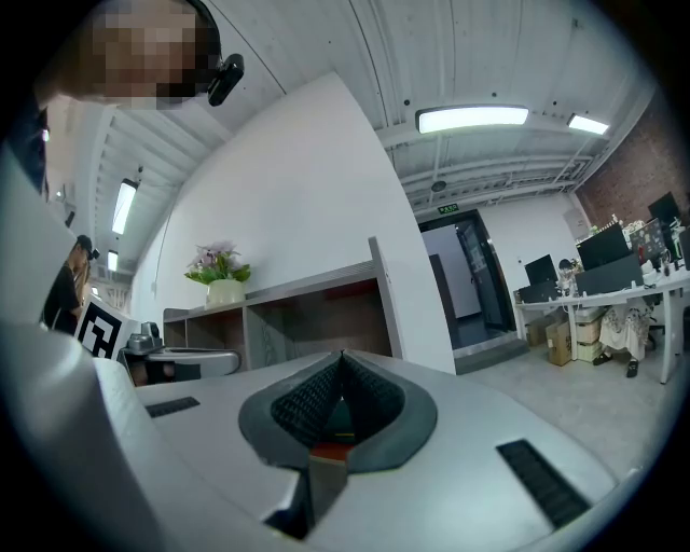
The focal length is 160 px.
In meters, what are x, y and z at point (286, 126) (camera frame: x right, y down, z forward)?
(-0.303, -0.744, 0.635)

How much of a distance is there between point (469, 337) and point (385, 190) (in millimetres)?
3530

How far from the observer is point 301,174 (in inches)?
19.25

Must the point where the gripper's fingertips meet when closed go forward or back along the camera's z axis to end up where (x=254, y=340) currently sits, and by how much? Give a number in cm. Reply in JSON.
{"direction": "forward", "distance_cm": 16.7}

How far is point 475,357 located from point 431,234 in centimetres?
257.2

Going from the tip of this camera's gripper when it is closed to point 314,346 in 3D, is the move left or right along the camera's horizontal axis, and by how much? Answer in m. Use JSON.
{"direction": "left", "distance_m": 0.066}

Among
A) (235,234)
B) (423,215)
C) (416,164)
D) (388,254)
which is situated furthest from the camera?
(423,215)

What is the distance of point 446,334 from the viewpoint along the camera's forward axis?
0.889ft

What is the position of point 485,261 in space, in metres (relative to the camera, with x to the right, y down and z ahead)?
(2.718, -0.217, 2.587)

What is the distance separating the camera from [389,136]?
4.259ft

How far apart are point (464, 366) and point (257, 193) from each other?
3.262 meters

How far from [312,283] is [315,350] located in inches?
6.24

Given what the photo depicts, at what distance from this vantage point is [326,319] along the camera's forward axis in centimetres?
35.8

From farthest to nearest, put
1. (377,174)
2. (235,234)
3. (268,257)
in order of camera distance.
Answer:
(235,234) > (268,257) > (377,174)

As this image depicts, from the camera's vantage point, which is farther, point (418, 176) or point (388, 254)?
point (418, 176)

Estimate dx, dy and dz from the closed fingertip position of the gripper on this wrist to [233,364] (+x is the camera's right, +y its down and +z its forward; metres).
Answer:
(-0.116, 0.049, 0.037)

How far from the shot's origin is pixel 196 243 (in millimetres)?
665

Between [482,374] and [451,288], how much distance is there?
1734 millimetres

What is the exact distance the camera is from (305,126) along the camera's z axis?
571 mm

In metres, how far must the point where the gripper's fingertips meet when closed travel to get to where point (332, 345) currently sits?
0.258

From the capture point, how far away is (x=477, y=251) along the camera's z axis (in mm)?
2754

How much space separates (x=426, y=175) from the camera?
1812 millimetres

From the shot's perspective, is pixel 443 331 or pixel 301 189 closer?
pixel 443 331

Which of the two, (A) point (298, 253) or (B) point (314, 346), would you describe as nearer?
(B) point (314, 346)

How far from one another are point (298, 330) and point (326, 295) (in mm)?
149

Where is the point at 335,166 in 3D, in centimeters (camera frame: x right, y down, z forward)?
(-3.1, -32.7, 44.9)

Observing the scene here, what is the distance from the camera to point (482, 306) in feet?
8.871
